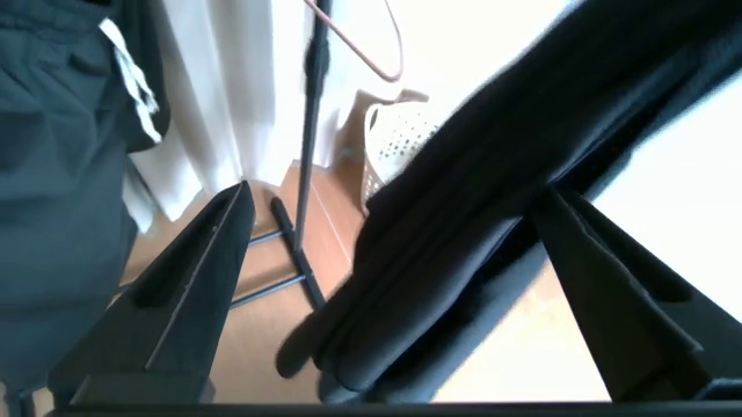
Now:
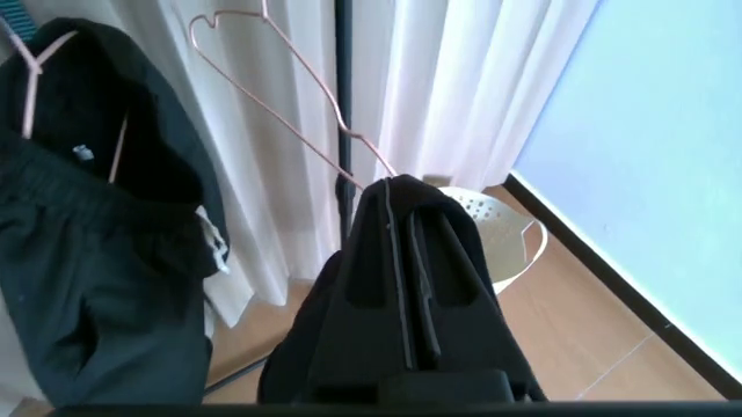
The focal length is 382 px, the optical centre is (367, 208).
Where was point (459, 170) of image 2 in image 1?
[442, 90]
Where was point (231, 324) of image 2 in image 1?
[172, 218]
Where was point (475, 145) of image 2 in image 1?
[465, 63]
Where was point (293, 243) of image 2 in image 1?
[250, 137]
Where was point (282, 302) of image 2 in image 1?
hidden
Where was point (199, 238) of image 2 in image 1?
[114, 75]
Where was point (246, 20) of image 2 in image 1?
out of view
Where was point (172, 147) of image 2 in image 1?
out of view
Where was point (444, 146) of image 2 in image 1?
[433, 57]
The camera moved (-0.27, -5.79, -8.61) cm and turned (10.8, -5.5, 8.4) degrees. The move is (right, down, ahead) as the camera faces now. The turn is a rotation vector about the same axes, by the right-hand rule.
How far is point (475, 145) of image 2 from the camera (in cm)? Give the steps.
Match in image 1: (465, 63)
Lens distortion: small
Without the rotation = (465, 63) rotated by (-10.8, 5.5, -8.4) degrees = (482, 123)
Shift in y = 123 - 145 = -22 px
Pixels from centre = 123 - 208 = -85 px
Depth = (focal length · move down - pixels from centre · move ahead) / shift = (382 · (-5.79) - (-85) · (-8.61)) / (-22) = (-2211.78 - 731.85) / (-22) = -2943.63 / (-22) = 133.8 cm
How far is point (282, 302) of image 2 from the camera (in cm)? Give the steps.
Match in image 1: hidden, so can't triangulate
Depth ≈ 127.7 cm
